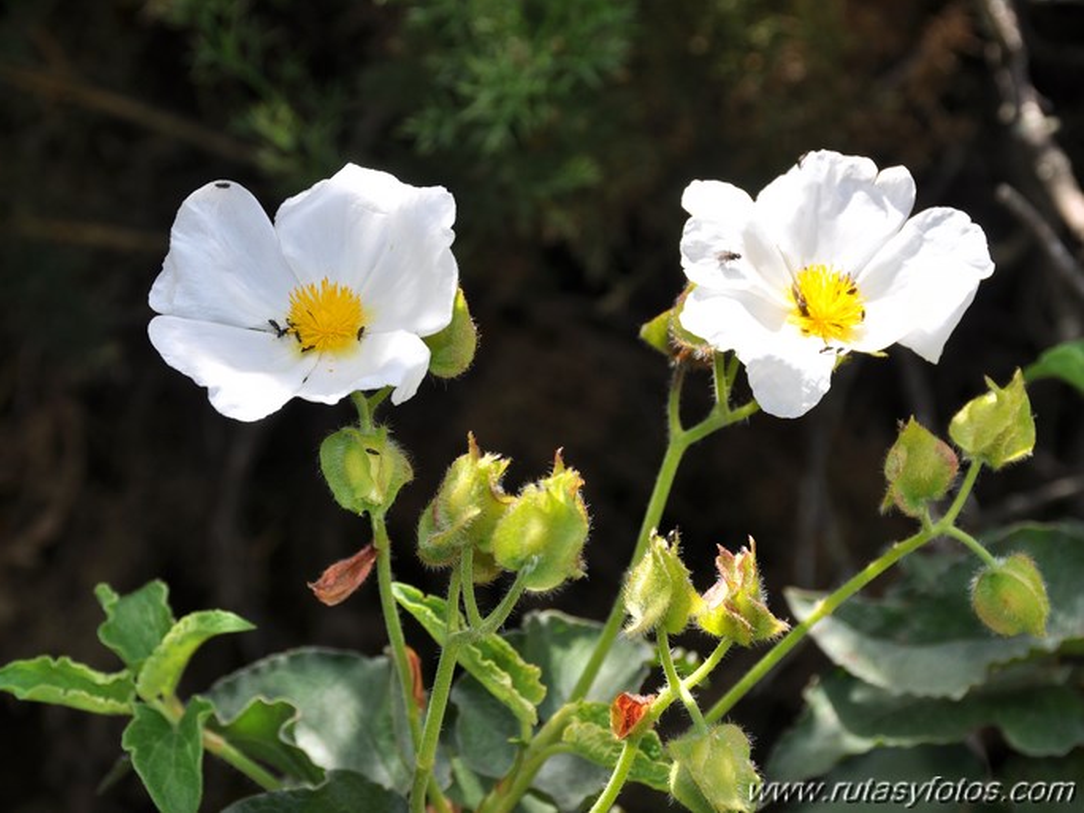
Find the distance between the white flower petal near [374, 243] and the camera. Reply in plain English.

The white flower petal near [374, 243] has a depth from the camera of 0.359 metres.

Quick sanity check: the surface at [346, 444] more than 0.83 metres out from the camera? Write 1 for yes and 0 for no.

0

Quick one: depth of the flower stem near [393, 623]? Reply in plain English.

The distance between the lens and the flower stem near [393, 623] is 0.354 metres.

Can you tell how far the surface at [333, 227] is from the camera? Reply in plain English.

The distance between the lens and the surface at [333, 227] is 0.362 metres.

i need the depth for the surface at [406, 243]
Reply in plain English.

The depth of the surface at [406, 243] is 0.349 metres.

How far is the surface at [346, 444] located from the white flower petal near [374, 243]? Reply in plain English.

The 3D distance between the surface at [346, 444] and the white flower petal near [374, 243] comes to 0.039 metres.

